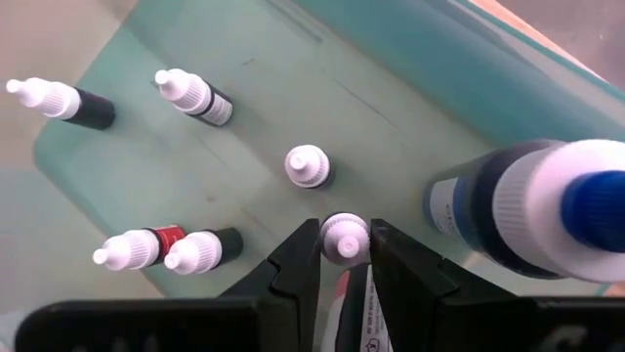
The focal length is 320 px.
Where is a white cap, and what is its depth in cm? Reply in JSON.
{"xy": [193, 257], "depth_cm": 12.9}
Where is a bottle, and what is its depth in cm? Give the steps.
Location: (68, 104)
Edge pixels: (55, 118), (65, 84)
Size in pixels = √((65 − 55)² + (118 − 84)²) = 35 px
Real size ≈ 1.7 cm
Depth = focal length × real size ÷ size in pixels = 320 × 1.7 ÷ 35 = 15.5 cm
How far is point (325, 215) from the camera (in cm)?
16.2
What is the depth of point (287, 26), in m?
0.172
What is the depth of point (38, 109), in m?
0.146
